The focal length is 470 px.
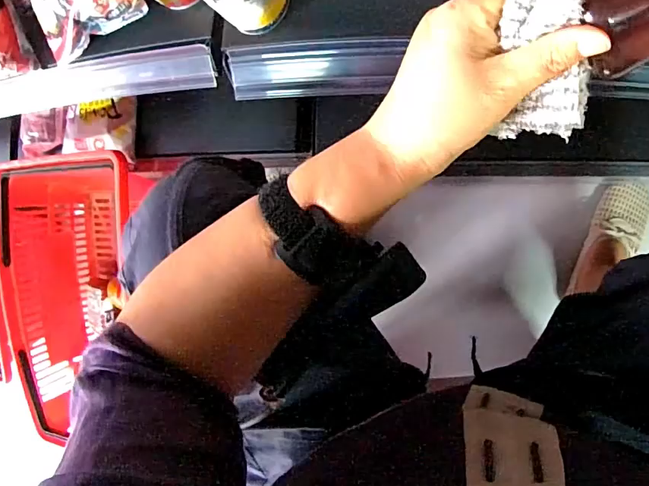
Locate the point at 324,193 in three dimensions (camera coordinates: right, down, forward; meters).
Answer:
(0.000, -0.026, 0.250)

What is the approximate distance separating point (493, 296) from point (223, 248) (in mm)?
583

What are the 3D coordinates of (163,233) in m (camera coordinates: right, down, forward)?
(-0.119, -0.005, 0.328)

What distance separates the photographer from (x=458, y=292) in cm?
73.4

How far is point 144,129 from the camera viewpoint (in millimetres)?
804

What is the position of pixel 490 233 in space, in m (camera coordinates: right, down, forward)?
(0.263, -0.014, 0.711)

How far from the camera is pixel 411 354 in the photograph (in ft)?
2.526

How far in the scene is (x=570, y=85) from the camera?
0.649ft

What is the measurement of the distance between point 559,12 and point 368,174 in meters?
0.127

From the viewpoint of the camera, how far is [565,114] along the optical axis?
203 millimetres

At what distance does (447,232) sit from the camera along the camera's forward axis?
71.8 cm

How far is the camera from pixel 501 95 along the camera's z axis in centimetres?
20.9

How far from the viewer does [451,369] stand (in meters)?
0.757

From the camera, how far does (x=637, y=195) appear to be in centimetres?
64.6
